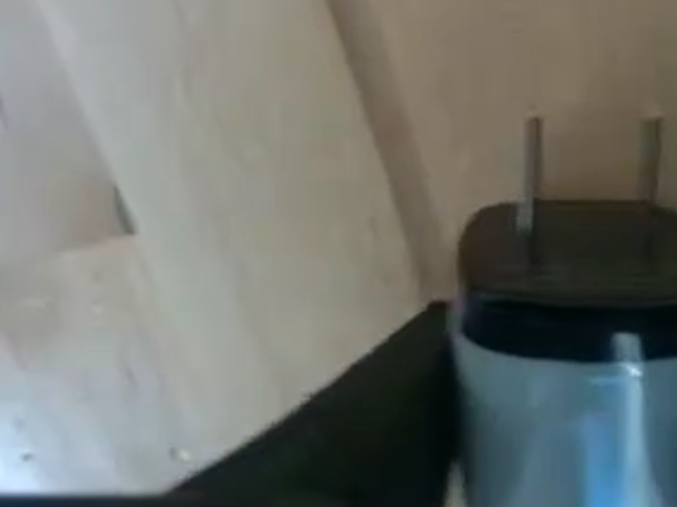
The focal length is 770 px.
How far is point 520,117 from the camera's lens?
3.64 inches

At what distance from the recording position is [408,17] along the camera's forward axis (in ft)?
0.300

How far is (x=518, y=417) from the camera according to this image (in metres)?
0.081

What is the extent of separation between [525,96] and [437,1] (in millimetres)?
16

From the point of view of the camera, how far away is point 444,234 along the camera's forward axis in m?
0.102

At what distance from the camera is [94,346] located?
0.415 feet

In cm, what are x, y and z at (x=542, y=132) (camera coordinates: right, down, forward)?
(2.5, -1.5, 9.2)

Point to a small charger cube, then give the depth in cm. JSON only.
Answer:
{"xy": [587, 415], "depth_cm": 7.9}

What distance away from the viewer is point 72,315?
125 millimetres

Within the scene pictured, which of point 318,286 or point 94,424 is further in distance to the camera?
point 94,424

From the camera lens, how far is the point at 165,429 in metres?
0.129

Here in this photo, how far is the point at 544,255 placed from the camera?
0.084 meters

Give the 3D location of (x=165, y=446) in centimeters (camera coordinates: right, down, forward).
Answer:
(-2.6, 3.0, 13.1)

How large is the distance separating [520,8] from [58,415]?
0.095 m

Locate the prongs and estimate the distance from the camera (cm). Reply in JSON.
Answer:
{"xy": [532, 174], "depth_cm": 9.1}

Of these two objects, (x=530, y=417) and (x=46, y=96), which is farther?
(x=46, y=96)

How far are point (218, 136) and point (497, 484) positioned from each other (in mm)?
56

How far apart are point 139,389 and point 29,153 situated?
0.038m
